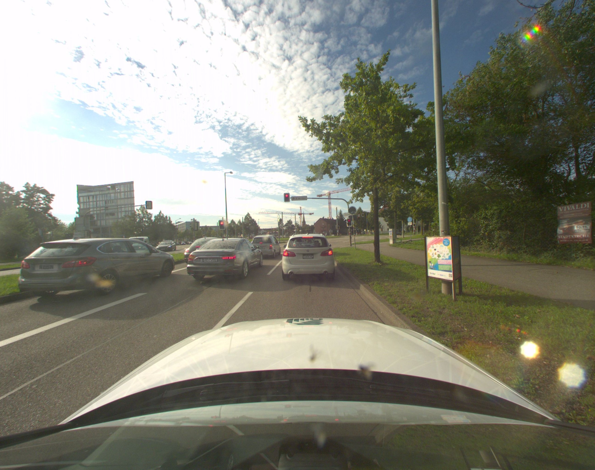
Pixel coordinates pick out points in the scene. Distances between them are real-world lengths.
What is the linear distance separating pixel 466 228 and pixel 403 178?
4.50 meters

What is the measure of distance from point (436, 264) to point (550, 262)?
17.9 feet

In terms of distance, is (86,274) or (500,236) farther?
(500,236)

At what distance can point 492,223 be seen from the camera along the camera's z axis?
9.57 metres

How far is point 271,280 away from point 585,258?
9.29 metres

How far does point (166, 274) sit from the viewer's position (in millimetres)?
8664

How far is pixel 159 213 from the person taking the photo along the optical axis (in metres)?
79.3

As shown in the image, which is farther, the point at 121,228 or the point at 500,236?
the point at 121,228

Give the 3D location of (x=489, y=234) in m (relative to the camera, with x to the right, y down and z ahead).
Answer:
(8.45, 0.03, 10.02)

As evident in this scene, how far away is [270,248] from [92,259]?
9.54 metres

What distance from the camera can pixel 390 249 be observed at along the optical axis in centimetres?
1620

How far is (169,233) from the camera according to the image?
3071 inches

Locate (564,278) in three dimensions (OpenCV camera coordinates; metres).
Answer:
(6.23, 1.04, 5.28)

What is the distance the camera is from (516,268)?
680cm

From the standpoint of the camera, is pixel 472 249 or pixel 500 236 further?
pixel 472 249

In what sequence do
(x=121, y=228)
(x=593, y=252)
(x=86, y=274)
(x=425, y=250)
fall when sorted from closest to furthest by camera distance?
1. (x=425, y=250)
2. (x=86, y=274)
3. (x=593, y=252)
4. (x=121, y=228)

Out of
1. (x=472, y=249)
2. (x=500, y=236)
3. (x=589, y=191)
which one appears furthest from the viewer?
(x=472, y=249)

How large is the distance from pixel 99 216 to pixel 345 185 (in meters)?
41.7

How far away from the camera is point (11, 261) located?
924 inches

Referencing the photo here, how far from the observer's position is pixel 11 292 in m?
5.84

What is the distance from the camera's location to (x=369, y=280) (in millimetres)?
6374

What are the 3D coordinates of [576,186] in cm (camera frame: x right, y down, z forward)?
(917, -156, 742)

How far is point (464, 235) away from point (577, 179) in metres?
4.48
